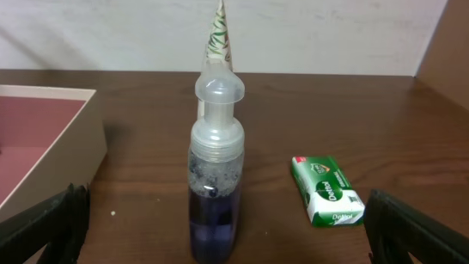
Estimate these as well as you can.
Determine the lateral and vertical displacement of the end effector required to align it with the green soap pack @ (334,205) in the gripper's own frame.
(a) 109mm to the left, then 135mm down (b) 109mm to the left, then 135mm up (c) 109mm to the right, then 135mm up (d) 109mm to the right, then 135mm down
d

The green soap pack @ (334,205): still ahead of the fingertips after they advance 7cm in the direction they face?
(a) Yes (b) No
a

